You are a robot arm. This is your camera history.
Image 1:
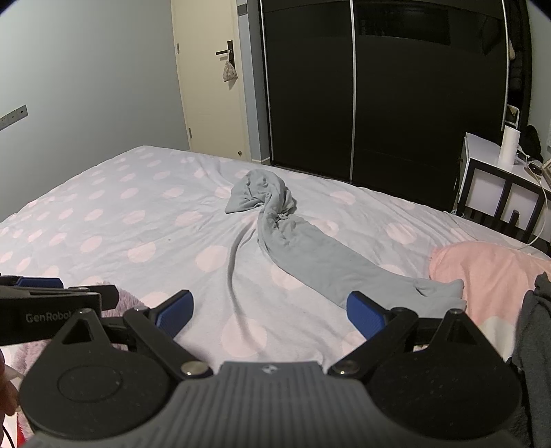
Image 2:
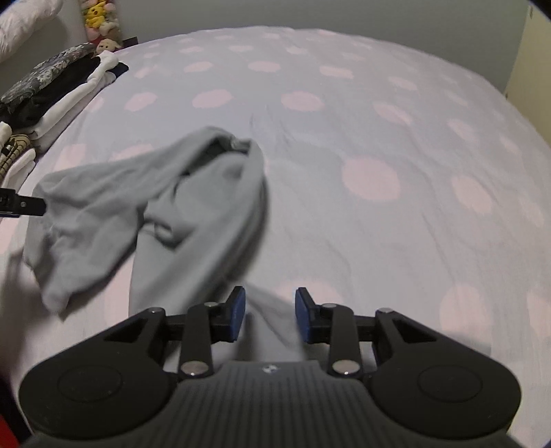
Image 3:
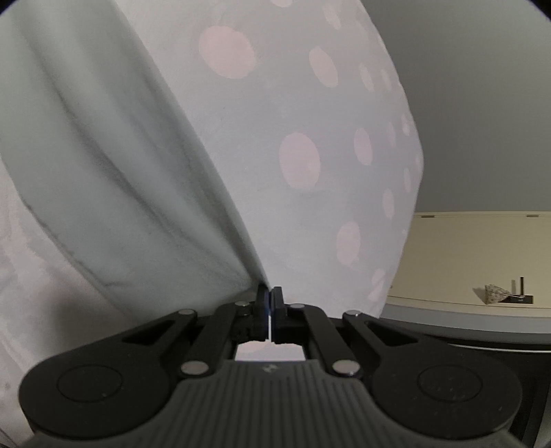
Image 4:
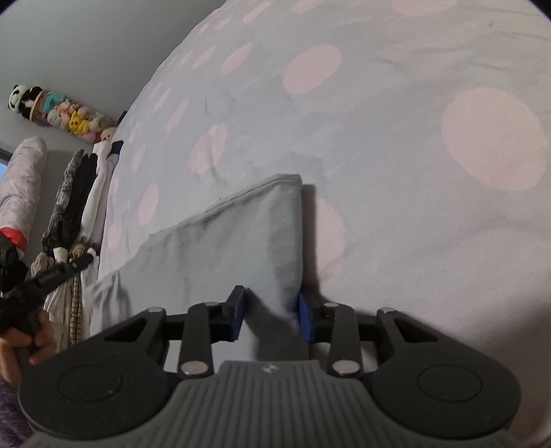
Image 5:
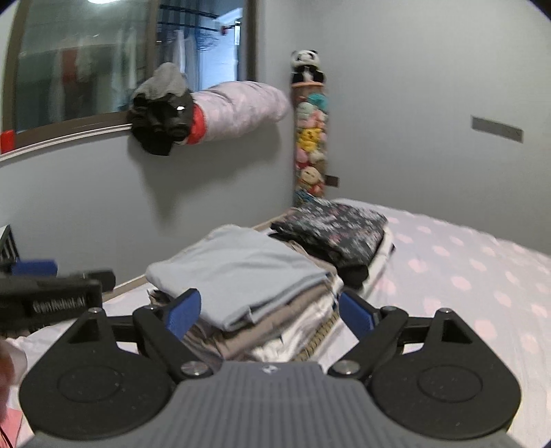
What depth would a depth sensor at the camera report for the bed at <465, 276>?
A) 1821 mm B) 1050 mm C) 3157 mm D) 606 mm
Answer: D
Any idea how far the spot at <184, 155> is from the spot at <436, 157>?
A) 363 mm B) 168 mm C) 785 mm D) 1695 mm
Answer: D
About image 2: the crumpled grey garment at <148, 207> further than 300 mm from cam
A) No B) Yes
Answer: A
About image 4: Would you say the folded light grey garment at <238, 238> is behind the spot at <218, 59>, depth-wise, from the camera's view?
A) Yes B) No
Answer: B
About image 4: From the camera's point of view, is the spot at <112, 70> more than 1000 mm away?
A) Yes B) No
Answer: A
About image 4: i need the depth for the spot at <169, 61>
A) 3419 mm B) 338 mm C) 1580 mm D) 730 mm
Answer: D
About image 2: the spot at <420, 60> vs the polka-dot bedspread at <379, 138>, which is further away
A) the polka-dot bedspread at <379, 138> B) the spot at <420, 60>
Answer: B
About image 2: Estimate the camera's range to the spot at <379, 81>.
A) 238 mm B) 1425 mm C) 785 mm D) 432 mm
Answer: D
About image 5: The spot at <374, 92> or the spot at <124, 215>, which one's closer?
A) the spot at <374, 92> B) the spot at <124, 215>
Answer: B
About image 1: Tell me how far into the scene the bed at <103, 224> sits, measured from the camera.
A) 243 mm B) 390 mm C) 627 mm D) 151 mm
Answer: C
